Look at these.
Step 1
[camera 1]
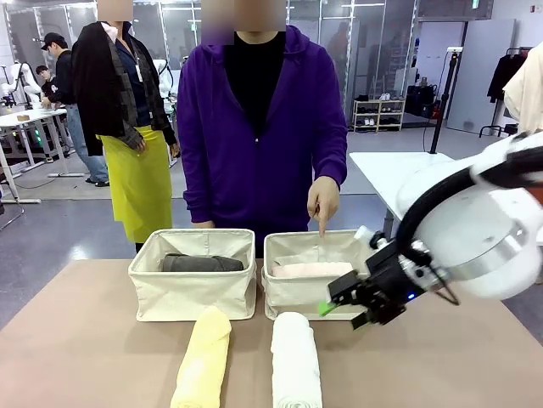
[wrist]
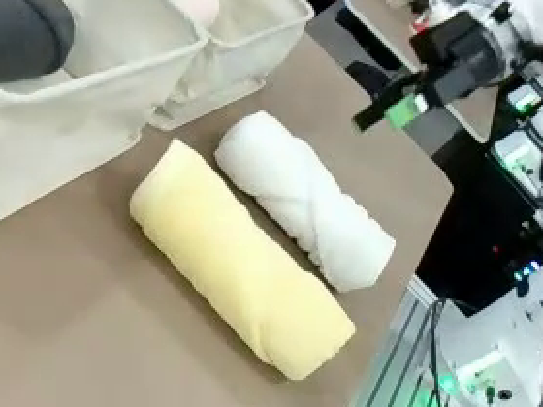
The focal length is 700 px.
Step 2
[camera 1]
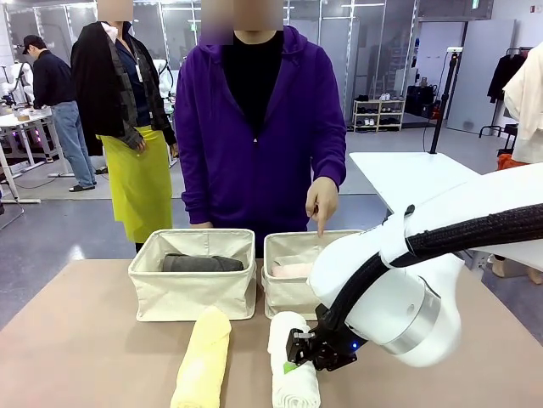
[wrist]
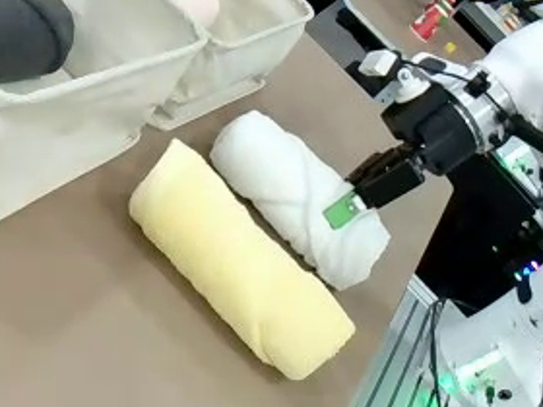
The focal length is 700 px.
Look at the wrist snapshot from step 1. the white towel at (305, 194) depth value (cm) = 70.3
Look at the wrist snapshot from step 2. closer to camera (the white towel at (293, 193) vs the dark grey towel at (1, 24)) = dark grey towel
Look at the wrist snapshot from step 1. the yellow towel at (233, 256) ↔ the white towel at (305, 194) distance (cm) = 16.6
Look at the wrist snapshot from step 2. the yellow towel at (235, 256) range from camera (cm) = 55.9
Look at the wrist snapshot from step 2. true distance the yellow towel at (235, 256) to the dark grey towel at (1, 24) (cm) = 27.1
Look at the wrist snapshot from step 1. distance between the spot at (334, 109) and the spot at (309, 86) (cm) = 5.2
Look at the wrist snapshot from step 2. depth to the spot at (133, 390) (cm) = 47.9
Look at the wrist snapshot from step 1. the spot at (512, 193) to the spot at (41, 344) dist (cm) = 182.3
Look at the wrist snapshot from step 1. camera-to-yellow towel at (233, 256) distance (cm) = 55.9
